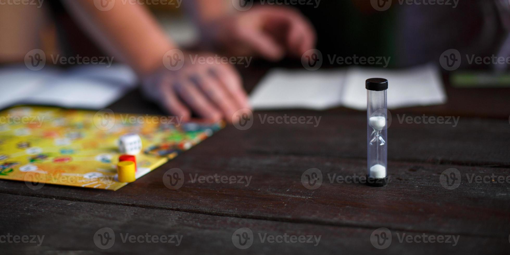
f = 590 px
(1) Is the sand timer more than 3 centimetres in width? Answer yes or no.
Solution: No.
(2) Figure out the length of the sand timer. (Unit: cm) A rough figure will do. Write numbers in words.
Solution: Nine centimetres.
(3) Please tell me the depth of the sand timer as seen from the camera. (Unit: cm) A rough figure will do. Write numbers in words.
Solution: Forty-nine centimetres.
